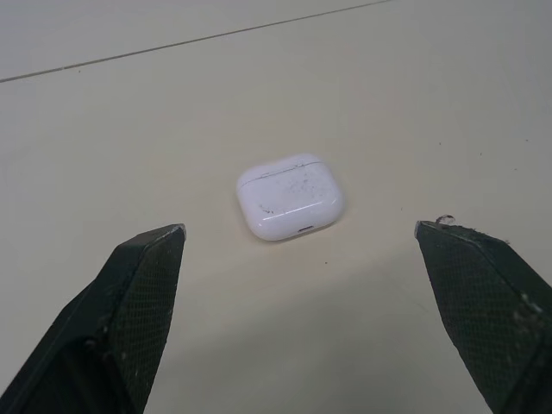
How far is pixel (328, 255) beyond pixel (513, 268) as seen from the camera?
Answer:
That's about 98 mm.
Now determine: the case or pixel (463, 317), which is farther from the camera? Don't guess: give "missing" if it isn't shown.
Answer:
The case is the farther one.
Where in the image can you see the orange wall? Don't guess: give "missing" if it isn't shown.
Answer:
missing
